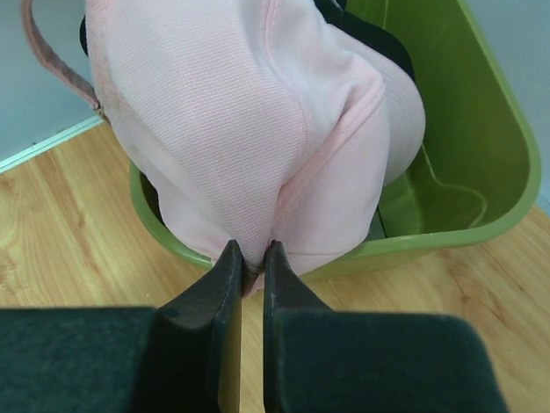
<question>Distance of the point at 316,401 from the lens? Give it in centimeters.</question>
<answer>2.9 cm</answer>
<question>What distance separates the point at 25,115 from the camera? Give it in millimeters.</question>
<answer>428 mm</answer>
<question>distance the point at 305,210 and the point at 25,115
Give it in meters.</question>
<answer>0.445 m</answer>
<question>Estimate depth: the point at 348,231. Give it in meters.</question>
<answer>0.170 m</answer>
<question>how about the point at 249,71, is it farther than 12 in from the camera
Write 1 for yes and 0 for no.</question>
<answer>0</answer>
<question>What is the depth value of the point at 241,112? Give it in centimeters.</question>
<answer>12.5 cm</answer>
